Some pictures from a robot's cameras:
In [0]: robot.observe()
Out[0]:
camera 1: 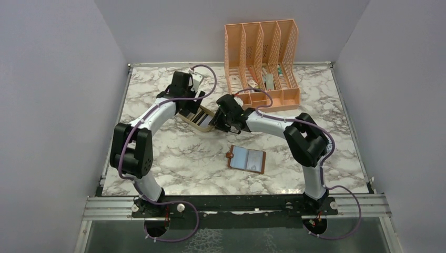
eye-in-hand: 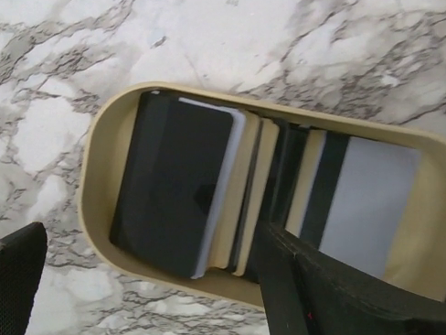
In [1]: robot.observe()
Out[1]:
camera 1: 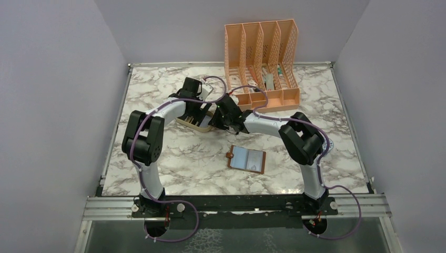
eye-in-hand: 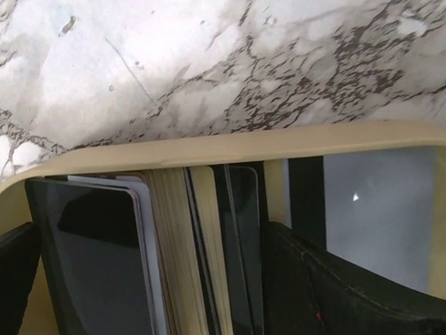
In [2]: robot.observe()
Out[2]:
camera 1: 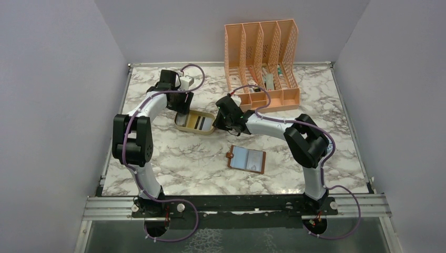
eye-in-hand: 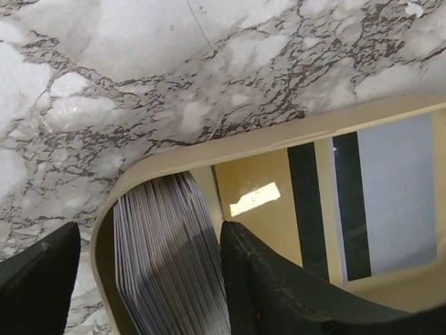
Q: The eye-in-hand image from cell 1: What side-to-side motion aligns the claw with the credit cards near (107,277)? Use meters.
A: Looks like 0.016m to the left.
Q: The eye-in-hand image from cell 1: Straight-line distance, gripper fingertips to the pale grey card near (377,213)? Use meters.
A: About 0.085m.
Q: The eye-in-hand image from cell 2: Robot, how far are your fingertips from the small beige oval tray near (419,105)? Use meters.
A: I estimate 0.122m.
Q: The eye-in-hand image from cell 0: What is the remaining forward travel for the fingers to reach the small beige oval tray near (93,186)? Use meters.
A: 0.053m.
